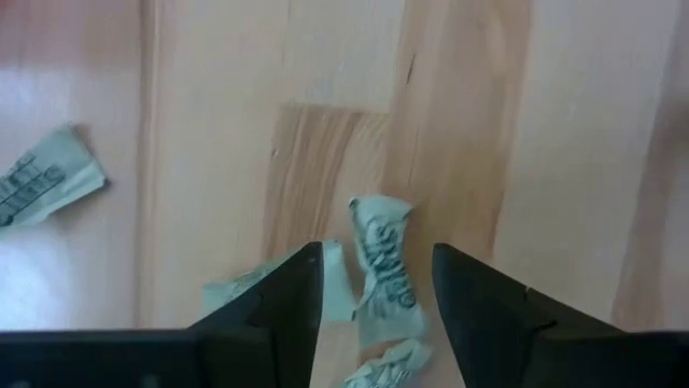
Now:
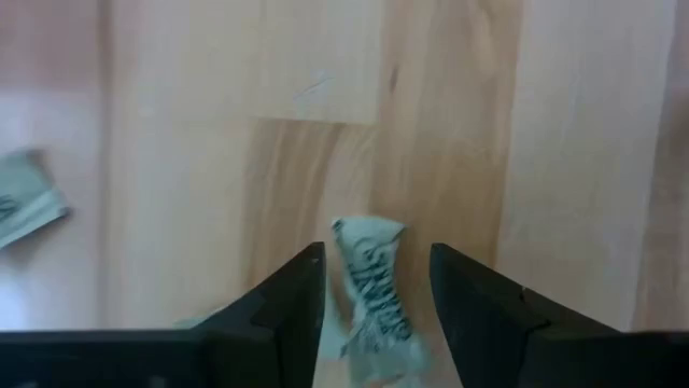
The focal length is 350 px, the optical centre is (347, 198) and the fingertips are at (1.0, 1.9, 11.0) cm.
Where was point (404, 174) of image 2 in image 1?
[414, 159]
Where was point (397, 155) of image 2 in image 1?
[409, 142]
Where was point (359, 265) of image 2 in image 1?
[371, 240]
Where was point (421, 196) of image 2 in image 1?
[430, 180]
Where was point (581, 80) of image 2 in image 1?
[584, 80]
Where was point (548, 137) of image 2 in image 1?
[549, 132]
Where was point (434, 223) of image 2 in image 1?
[440, 205]
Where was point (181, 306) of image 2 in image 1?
[207, 272]
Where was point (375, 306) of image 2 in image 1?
[384, 277]
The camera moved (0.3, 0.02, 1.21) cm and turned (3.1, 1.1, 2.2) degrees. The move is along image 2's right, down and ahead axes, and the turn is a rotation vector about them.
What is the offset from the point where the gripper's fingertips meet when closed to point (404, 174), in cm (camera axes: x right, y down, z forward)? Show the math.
In image 1: (414, 159)
Lens distortion: small
With the camera's turn undone = (414, 159) rotated by (-3.1, -1.1, -2.2) degrees = (406, 176)
Parallax in x = 406 - 404 = 2 px, too small to triangulate
Depth by eye: about 11.6 cm
Right of the camera = (x - centre x) * depth / focal length = (404 - 347) * 11.6 / 350 = 1.9 cm
Down from the camera = (y - centre y) * depth / focal length = (174 - 198) * 11.6 / 350 = -0.8 cm
From the fingertips = (right, down, depth) - fingertips = (1.9, -0.8, 11.6) - (1.0, 1.9, 11.0) = (0.9, -2.7, 0.6) cm
Between the fingers? no
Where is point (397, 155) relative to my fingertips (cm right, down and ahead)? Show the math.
In image 1: (409, 142)
Lens distortion: small
With the camera's turn undone = (409, 142) rotated by (-3.1, -1.1, -2.2) degrees = (400, 159)
Parallax in y = 159 - 155 = 4 px, too small to triangulate
Depth by eye: about 11.5 cm
Right of the camera = (x - centre x) * depth / focal length = (397 - 347) * 11.5 / 350 = 1.6 cm
Down from the camera = (y - centre y) * depth / focal length = (155 - 198) * 11.5 / 350 = -1.4 cm
From the fingertips = (right, down, depth) - fingertips = (1.6, -1.4, 11.5) - (1.0, 1.9, 11.0) = (0.6, -3.3, 0.5) cm
Between the fingers? no
